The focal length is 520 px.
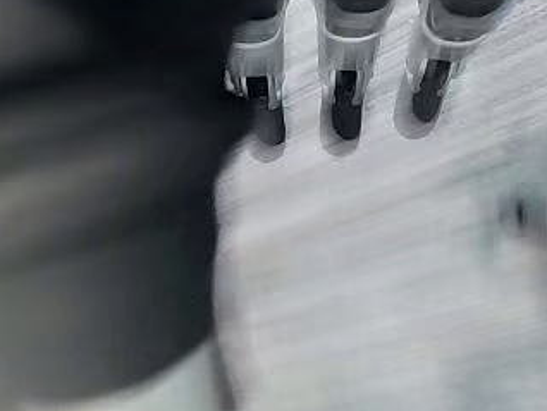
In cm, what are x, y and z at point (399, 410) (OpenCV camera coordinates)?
(15.3, 24.8, 63.4)

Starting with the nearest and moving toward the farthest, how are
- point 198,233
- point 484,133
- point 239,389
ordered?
point 198,233 < point 484,133 < point 239,389

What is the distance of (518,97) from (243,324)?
485 mm

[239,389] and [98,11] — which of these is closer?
[98,11]

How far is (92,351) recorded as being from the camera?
65 millimetres

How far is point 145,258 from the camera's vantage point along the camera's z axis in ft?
0.204

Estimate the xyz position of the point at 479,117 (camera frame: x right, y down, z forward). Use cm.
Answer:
(23.1, -9.9, 56.6)

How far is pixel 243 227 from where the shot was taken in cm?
77.4

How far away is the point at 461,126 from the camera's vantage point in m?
0.578

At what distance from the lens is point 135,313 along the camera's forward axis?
65 millimetres

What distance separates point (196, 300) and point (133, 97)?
1.24 inches

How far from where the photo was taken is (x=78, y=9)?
0.148 ft

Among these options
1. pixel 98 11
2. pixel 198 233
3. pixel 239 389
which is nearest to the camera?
pixel 98 11

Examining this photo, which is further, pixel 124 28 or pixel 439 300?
pixel 439 300

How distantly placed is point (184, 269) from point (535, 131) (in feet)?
1.808

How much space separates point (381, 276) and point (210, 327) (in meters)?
0.589

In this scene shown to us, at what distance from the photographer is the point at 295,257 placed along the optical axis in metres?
0.721

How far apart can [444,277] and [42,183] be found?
59.3 centimetres

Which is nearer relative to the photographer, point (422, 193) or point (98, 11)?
point (98, 11)

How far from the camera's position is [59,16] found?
1.77 inches

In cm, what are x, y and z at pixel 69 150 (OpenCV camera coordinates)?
(-2.0, -0.5, 5.2)

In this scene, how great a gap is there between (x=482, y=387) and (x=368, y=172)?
28.0cm

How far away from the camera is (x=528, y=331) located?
1.787ft
